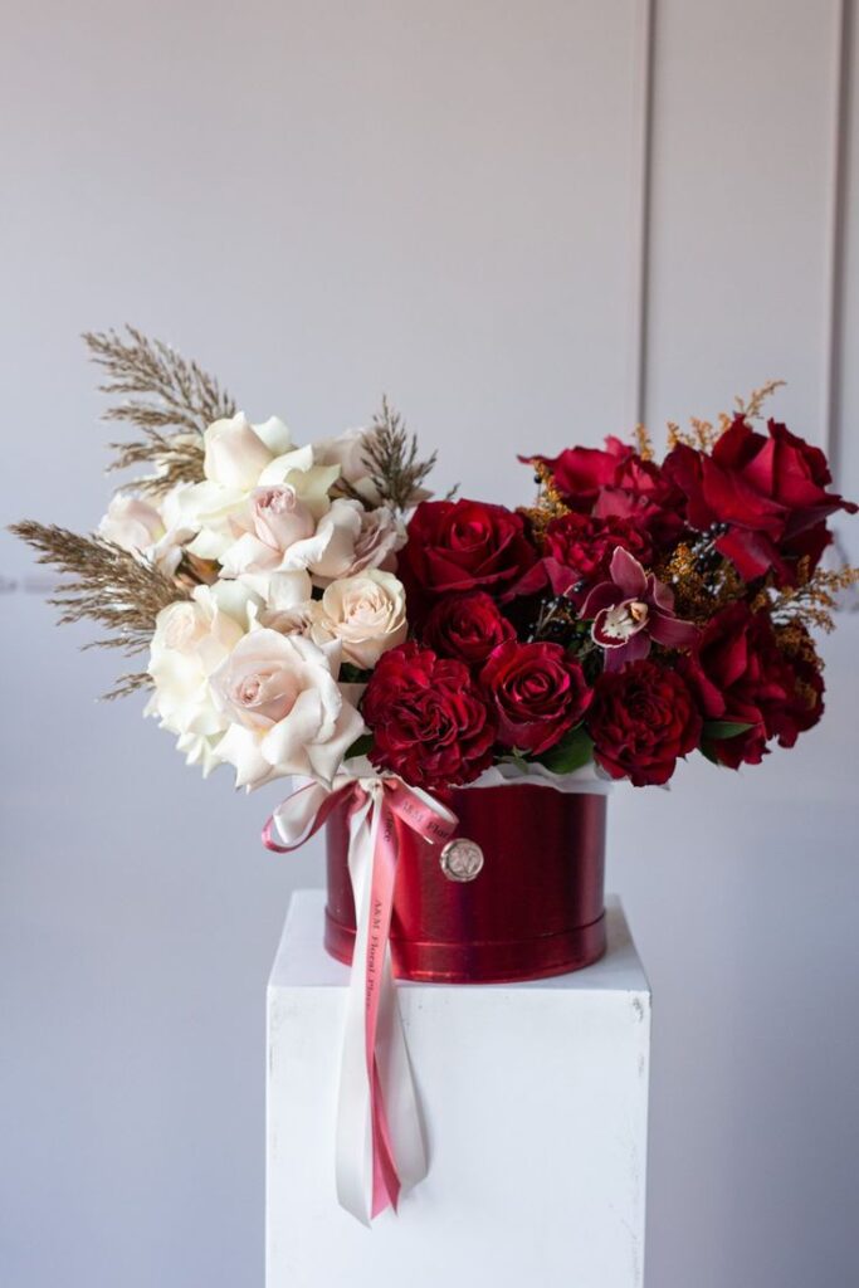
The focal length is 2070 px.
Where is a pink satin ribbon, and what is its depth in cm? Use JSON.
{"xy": [386, 834], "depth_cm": 133.8}
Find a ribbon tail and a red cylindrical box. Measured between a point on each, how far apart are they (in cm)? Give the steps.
Ribbon tail: pixel (355, 1040), depth ≈ 132.9 cm
Red cylindrical box: pixel (499, 899), depth ≈ 134.5 cm
Gap in the image plane ≈ 12.9 cm
Depth gap = 134.5 - 132.9 = 1.6 cm
Distance = √(gap in the image plane² + depth gap²) = √(12.9² + 1.6²) = 13.0 cm
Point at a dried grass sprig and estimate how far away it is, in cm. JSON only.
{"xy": [103, 586], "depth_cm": 133.9}
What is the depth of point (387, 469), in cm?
139.4
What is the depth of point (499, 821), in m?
1.34
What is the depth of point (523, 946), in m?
1.36
